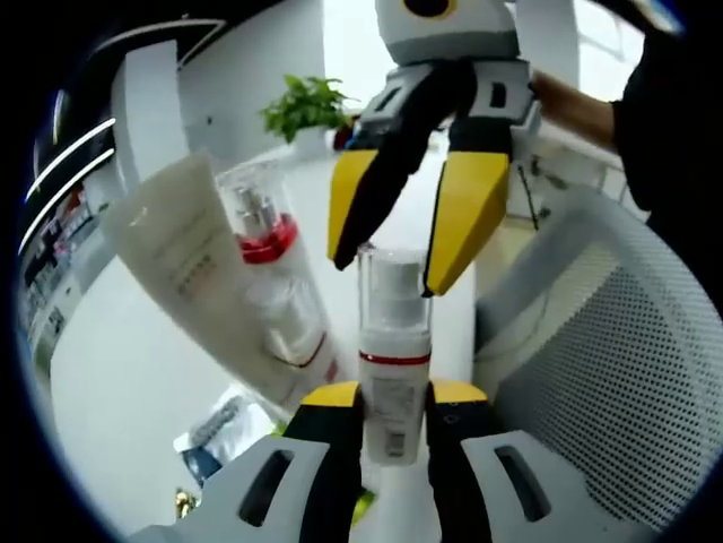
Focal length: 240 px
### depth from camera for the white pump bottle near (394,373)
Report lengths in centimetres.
About 8.7 centimetres.

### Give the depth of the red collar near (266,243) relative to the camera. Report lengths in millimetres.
The depth is 115 millimetres.

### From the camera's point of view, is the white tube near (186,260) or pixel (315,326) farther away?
That would be pixel (315,326).

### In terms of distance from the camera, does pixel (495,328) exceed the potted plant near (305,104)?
Nope

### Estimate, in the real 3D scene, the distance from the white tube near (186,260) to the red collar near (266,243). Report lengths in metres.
Straight line: 0.048 metres.

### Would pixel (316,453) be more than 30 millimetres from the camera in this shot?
Yep

